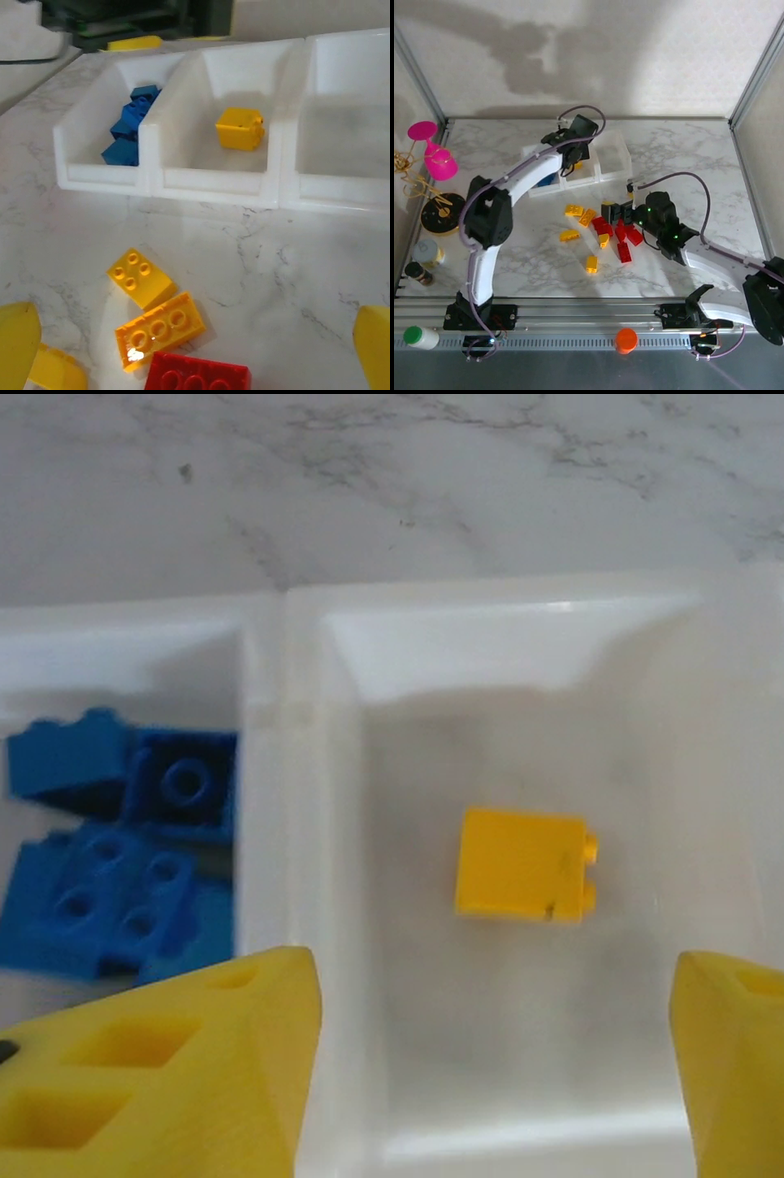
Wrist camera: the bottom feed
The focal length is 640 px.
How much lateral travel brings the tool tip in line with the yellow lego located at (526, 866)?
0.9 centimetres right
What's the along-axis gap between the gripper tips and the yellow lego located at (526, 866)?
9.0 centimetres
